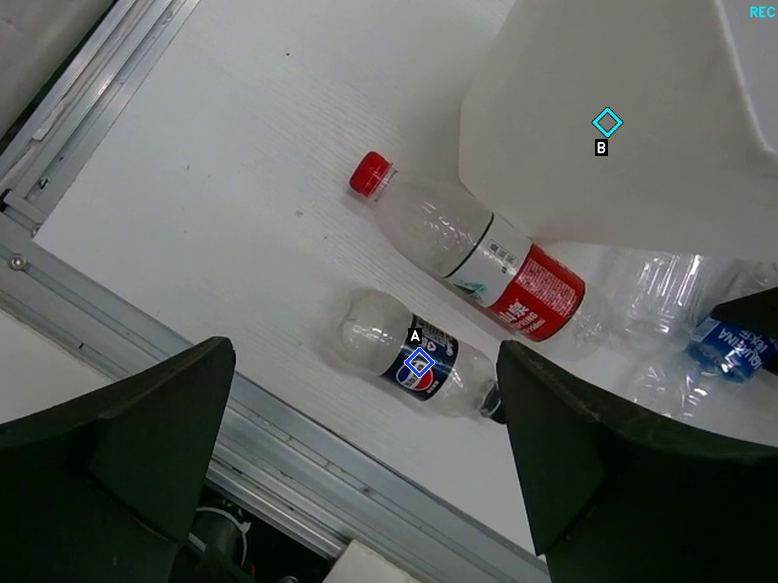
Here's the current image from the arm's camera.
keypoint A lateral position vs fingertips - Right 33 mm.
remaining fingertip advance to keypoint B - 74 mm.
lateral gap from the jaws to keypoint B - Right 86 mm.
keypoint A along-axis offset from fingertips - 99 mm.
